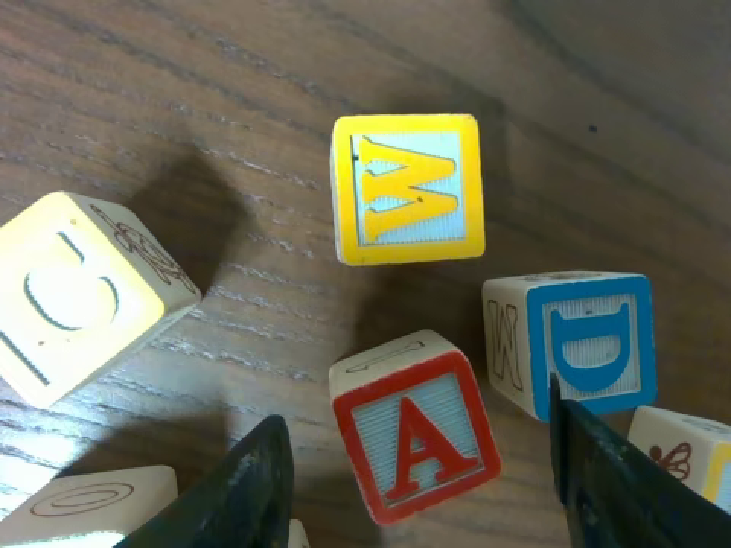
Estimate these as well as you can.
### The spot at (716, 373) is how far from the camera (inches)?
5.6 inches

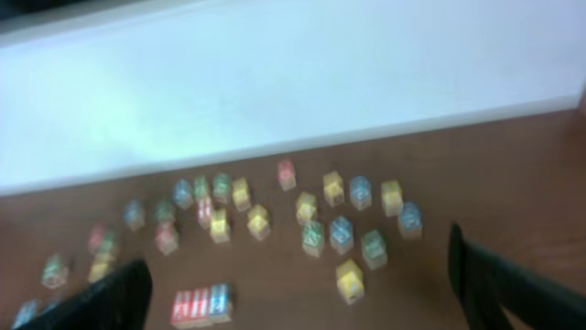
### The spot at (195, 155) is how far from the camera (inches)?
29.7 inches

